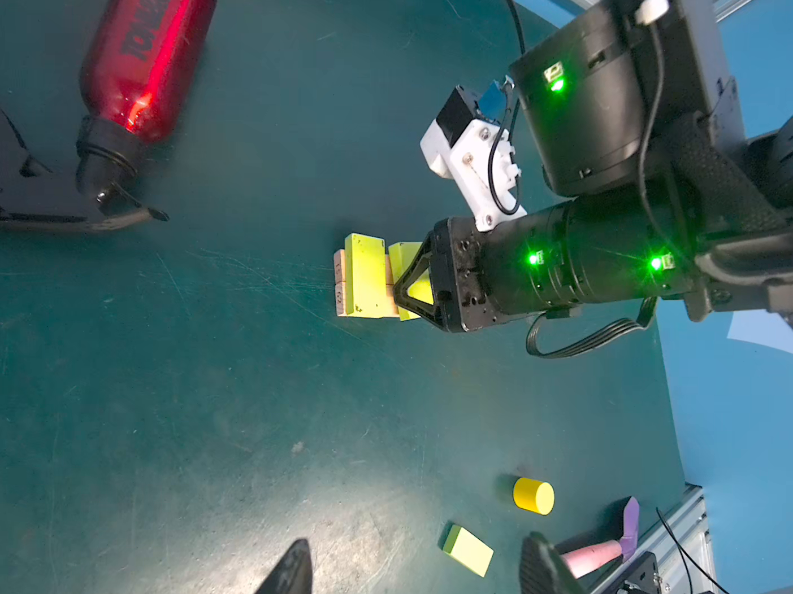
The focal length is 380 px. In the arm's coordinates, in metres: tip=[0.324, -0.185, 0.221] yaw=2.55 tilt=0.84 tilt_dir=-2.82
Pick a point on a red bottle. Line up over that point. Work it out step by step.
Red bottle: pixel (146, 49)
Where the gripper would land: (241, 454)
Error right in the picture ≈ -0.075 m
Error up in the picture ≈ 0.219 m
Picture right, in the arm's axes = (cos(yaw), sin(yaw)) = (cos(2.55), sin(2.55)) = (-0.830, 0.558)
Picture up, in the arm's axes = (-sin(yaw), cos(yaw)) = (-0.558, -0.830)
Move = error right * picture right + error up * picture up = -0.075 * (-0.830, 0.558) + 0.219 * (-0.558, -0.830) = (-0.060, -0.224) m
New position = tip + move = (0.324, -0.185) + (-0.060, -0.224) = (0.264, -0.409) m
Length of the move = sqrt((-0.060)^2 + (-0.224)^2) = 0.232 m
Already lined up (within 0.02 m)? 0.232 >= 0.02, so no
